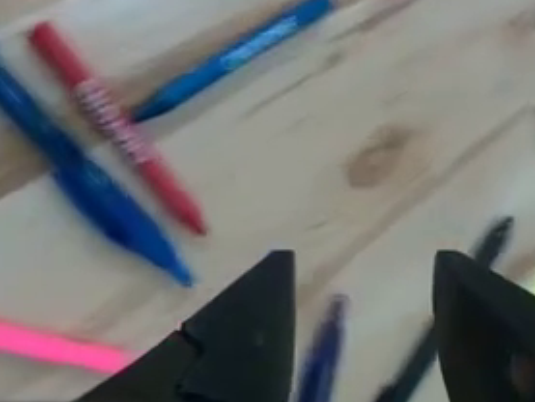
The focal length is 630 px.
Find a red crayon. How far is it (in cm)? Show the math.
Location: (101, 107)
Edge pixels: (36, 25), (200, 233)
Apparent size = sqrt((200 - 36)^2 + (233 - 25)^2) = 265 px
True size: about 8.7 cm
Depth = focal length * true size / apparent size = 630 * 8.7 / 265 = 20.7 cm
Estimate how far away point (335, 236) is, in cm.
26.4
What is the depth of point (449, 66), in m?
0.285
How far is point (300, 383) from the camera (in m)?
0.267
